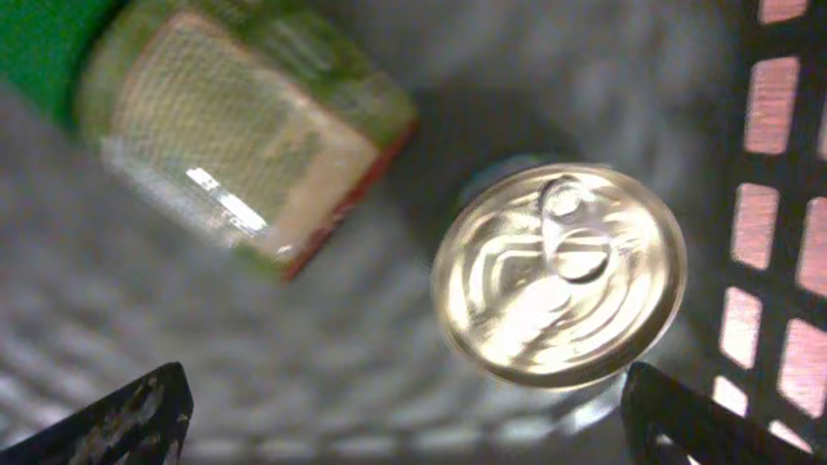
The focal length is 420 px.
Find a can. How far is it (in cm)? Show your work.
Location: (558, 275)
Endpoints: (474, 360), (646, 189)
Span in pixels = √((646 − 474)² + (360 − 189)²) = 243 px
Physical span ≈ 7.1 cm
Depth = focal length × physical span ÷ span in pixels = 420 × 7.1 ÷ 243 = 12.3 cm
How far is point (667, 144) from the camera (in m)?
0.14
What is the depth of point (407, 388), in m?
0.18
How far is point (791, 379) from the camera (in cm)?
12.0
